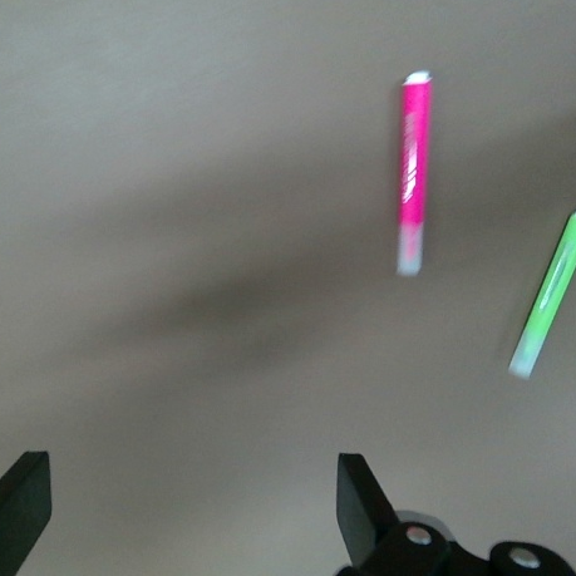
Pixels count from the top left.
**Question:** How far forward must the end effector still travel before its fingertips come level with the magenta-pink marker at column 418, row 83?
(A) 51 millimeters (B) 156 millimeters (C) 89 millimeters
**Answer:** B

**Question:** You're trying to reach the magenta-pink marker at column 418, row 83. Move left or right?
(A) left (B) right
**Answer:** B

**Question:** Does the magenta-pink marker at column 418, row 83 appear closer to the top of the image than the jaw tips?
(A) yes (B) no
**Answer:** A

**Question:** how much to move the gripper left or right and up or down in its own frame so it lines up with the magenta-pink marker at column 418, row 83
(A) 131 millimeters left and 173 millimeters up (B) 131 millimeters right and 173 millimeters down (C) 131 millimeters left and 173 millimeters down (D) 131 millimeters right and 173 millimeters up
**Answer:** D

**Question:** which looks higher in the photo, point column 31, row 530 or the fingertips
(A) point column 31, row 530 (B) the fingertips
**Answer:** B

